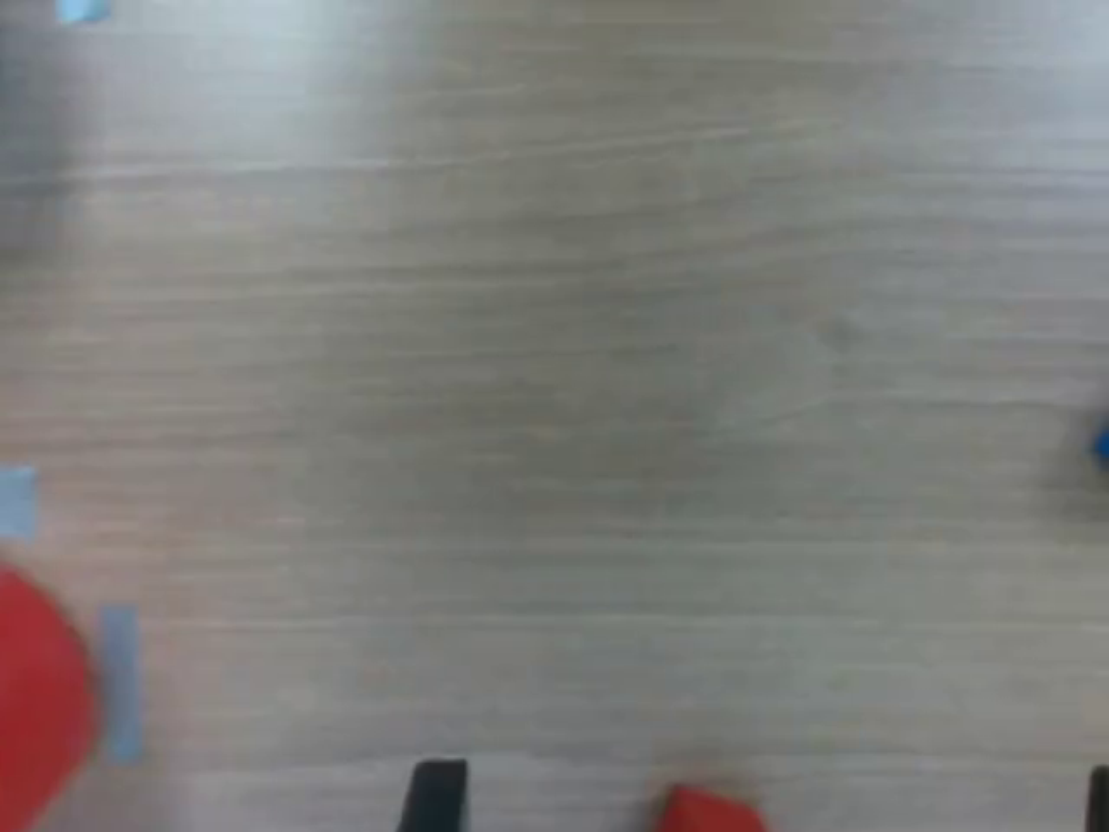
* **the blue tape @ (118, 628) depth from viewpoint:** 27.6 cm
